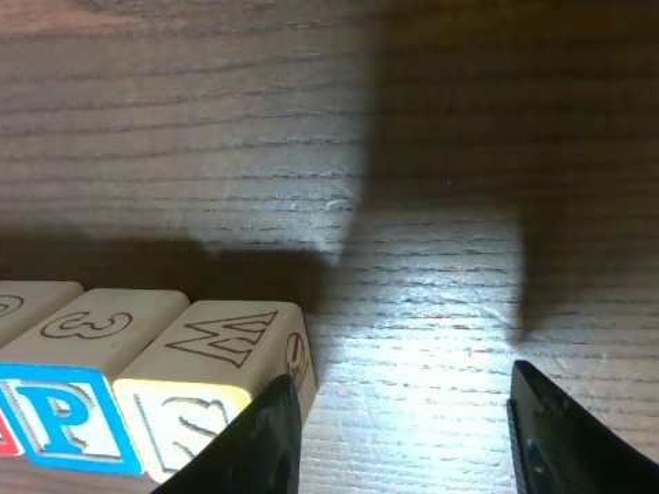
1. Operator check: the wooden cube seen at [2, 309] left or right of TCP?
Left.
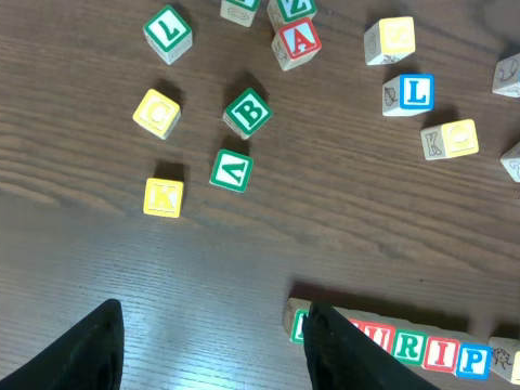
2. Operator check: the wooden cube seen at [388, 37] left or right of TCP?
Right.
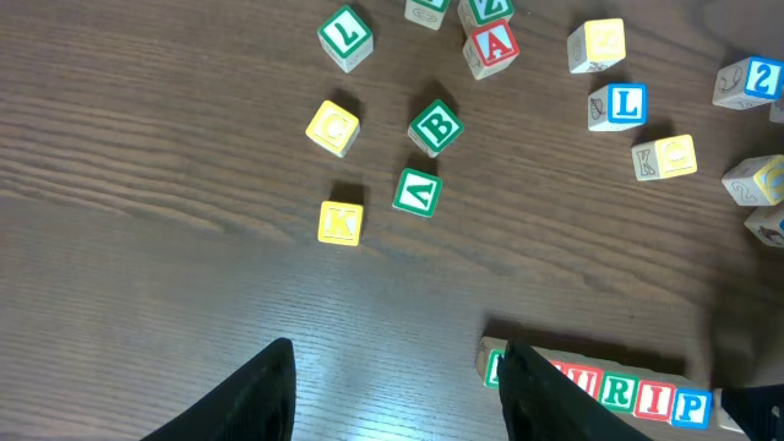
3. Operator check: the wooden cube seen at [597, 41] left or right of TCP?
Right.
